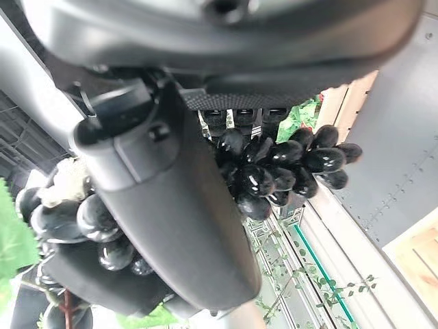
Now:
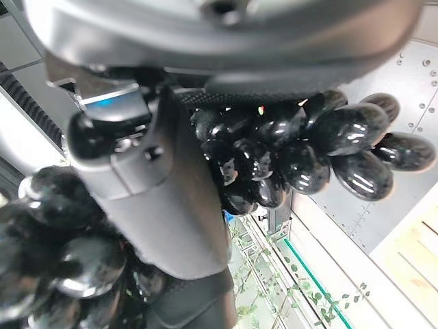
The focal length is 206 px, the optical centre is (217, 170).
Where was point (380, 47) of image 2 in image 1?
on the gripper
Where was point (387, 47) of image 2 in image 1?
on the gripper
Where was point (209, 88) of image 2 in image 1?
on the gripper
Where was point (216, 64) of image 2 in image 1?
on the gripper
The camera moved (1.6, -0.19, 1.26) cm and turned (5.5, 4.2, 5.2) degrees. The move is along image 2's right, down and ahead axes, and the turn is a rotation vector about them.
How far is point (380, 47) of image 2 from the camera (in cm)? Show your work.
Match in image 1: it moves with the camera, so can't triangulate
Depth by eye: about 5.0 cm
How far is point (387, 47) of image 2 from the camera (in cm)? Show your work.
Match in image 1: it moves with the camera, so can't triangulate
Depth by eye: about 5.0 cm
